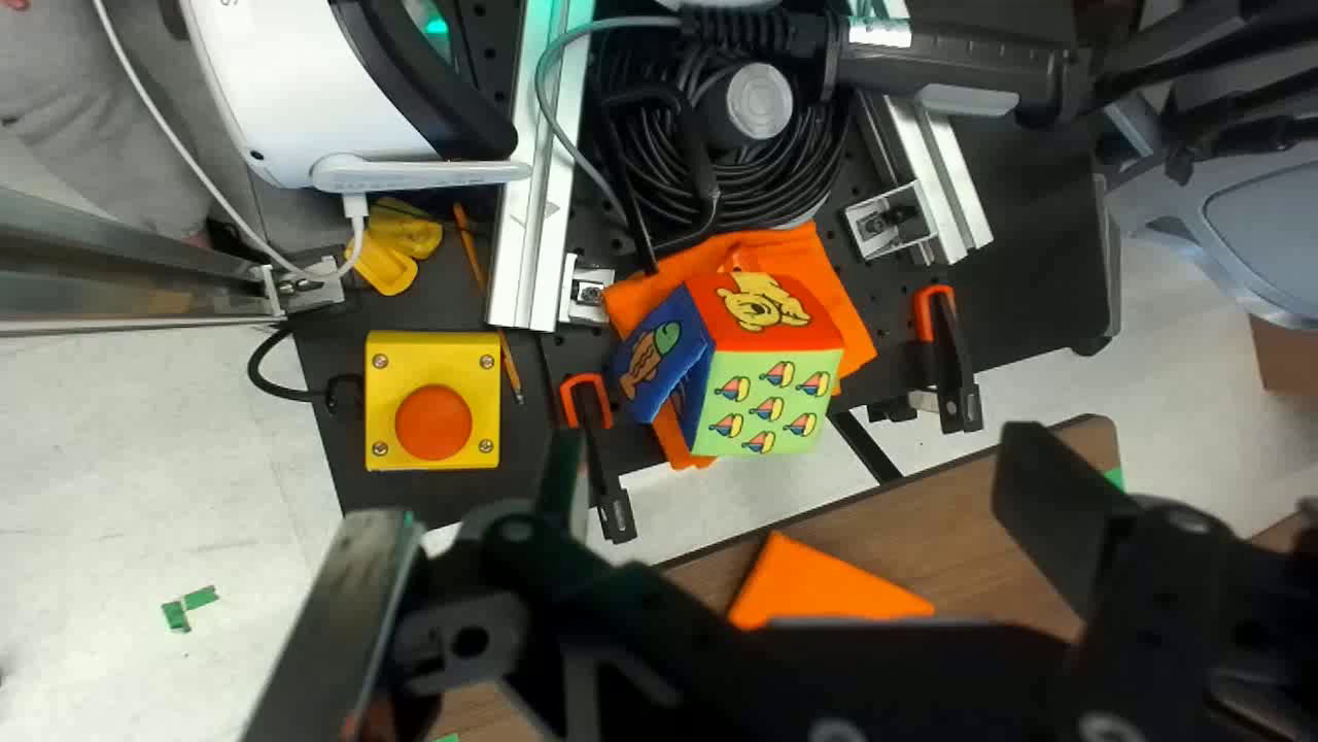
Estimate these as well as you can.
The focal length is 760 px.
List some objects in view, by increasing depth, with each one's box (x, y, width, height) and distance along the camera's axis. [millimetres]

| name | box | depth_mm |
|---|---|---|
| colorful fabric cube | [611, 272, 232, 185] | 407 |
| coiled black cable | [593, 31, 258, 202] | 508 |
| orange cloth | [603, 222, 274, 247] | 516 |
| orange cloth | [728, 532, 206, 98] | 550 |
| black orange clamp | [867, 284, 116, 149] | 552 |

